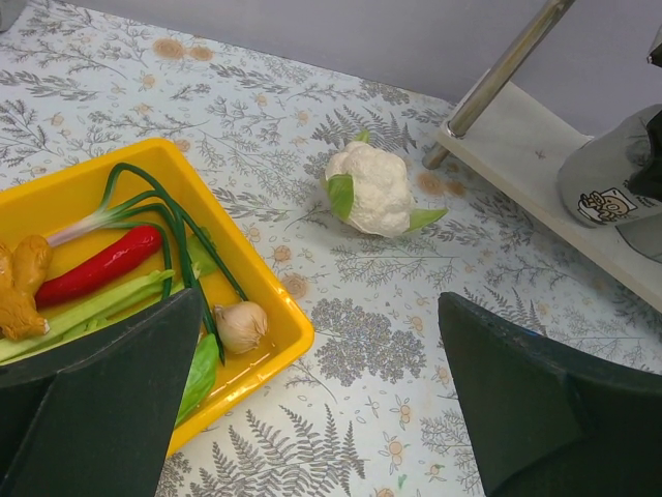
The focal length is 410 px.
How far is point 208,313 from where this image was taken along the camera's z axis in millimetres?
369

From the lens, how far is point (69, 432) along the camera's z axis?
0.074m

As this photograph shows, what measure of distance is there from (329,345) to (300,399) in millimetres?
60

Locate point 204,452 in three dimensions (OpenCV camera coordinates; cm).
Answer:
(-9.8, 16.6, 33.3)

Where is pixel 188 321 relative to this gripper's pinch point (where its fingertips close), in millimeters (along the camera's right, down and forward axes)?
(-44, 5, -12)

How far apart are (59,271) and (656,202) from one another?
0.597 m

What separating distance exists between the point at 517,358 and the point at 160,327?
0.093m

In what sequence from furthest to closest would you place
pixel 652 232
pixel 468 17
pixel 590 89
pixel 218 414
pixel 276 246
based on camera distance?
pixel 590 89
pixel 468 17
pixel 652 232
pixel 276 246
pixel 218 414

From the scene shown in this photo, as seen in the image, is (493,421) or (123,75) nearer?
(493,421)

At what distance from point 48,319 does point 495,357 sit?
36.1cm

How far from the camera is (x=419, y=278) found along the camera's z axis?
474mm

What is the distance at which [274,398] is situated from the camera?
368 millimetres

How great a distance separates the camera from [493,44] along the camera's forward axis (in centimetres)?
58.5

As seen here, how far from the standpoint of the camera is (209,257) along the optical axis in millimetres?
396

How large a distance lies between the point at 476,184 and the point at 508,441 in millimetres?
530

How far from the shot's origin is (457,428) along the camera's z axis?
0.404 m

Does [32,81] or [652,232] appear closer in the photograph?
[32,81]

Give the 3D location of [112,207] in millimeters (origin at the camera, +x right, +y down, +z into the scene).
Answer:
(-199, -42, 381)

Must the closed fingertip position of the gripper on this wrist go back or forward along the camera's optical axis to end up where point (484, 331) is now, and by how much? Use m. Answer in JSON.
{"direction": "back", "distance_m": 0.040}

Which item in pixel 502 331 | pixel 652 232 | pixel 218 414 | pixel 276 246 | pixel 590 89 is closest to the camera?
pixel 502 331

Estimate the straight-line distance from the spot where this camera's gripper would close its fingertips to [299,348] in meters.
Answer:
0.191

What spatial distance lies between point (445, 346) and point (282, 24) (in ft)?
1.810

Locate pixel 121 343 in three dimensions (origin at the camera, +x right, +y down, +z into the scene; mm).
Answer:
(-47, 21, 94)

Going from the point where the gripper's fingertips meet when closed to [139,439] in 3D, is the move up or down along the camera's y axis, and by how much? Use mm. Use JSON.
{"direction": "down", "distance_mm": 29}

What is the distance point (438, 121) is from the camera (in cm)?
61.6

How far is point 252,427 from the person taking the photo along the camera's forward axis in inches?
13.84

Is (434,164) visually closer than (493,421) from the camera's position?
No
